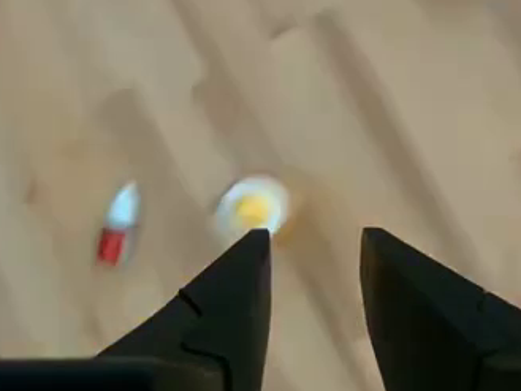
### If the box drawn around the yellow-capped bottle at pixel (250, 208) is expanded until it covers the red-capped bottle at pixel (116, 222) too, which vertical edge of the box stays where it was, the right or left one?
Right.

### Which side edge of the image is the yellow-capped bottle at pixel (250, 208) not nearer to than the red-capped bottle at pixel (116, 222), right or left?
Left.

